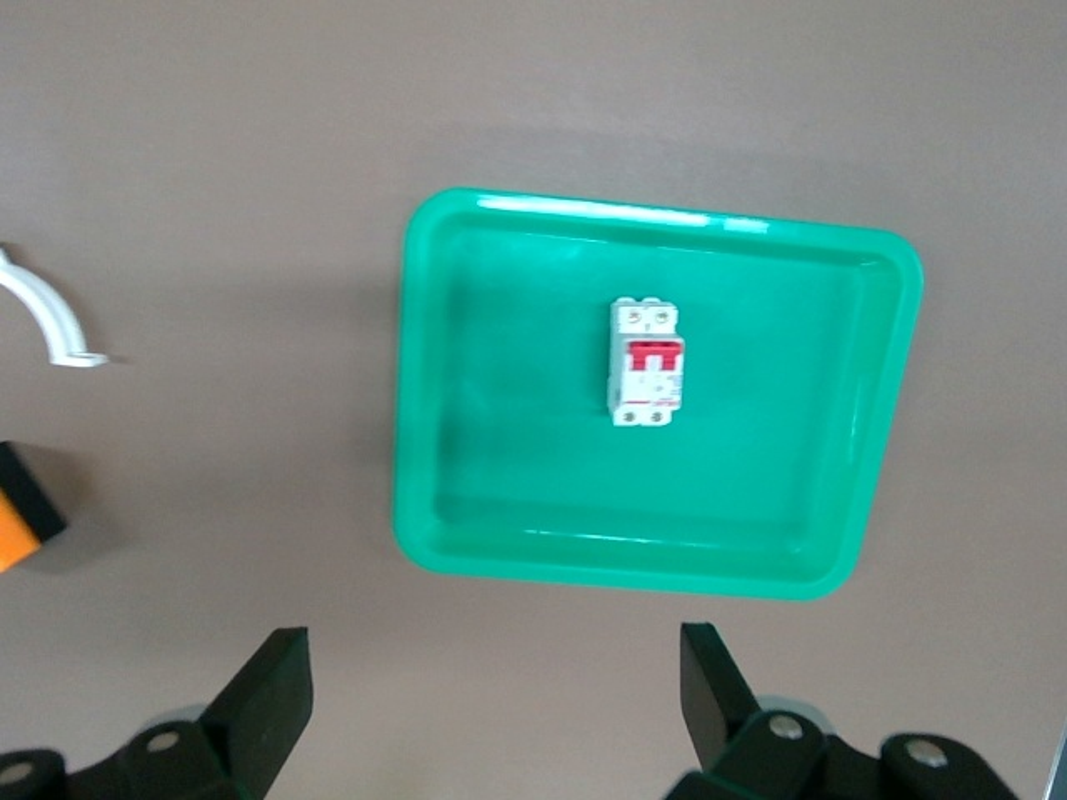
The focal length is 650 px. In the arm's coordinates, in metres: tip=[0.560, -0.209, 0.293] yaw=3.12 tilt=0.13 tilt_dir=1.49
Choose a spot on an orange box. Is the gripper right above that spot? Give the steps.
Orange box: pixel (25, 522)
Spot straight below the gripper: (520, 383)
Error right in the picture ≈ -0.347 m
Error up in the picture ≈ -0.089 m
Picture right, in the arm's axes = (cos(yaw), sin(yaw)) = (cos(3.12), sin(3.12)) = (-1.000, 0.022)
Picture up, in the arm's axes = (-sin(yaw), cos(yaw)) = (-0.022, -1.000)
Move = error right × picture right + error up × picture up = -0.347 × (-1.000, 0.022) + (-0.089) × (-0.022, -1.000) = (0.349, 0.081) m
Target = tip + move = (0.560, -0.209) + (0.349, 0.081) = (0.909, -0.128) m
Distance to move = √(0.349² + 0.081²) = 0.358 m
Lined up (within 0.02 m)? 0.358 ≥ 0.02, so no
